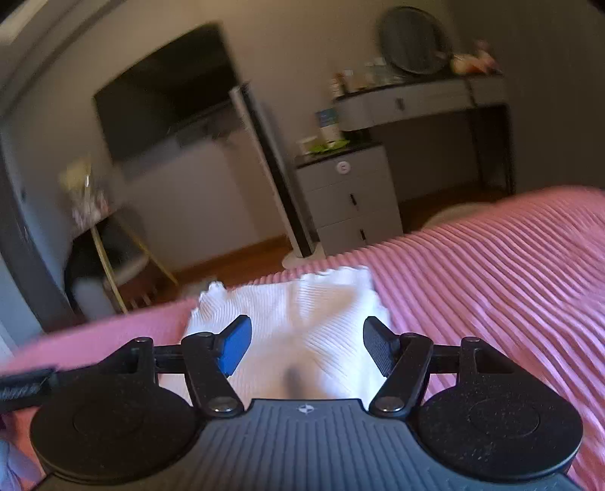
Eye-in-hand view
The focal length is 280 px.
**camera distance: the spot at x=498, y=451 less than the spot at x=371, y=207? Reply YES or NO.**
YES

**Check whether the spot at x=256, y=72 lies at a greater depth than the spot at x=433, y=189. Reply YES or NO.**
NO

**Not the pixel distance, the real one: how far is the spot at x=433, y=189 from the spot at x=371, y=207? Use meters.**
0.66 m

**What's the distance to the spot at x=326, y=106 from the camera position? Use meters.**
1.35 m

**Camera distance of the spot at x=108, y=169? Use meters.**
1.51 m

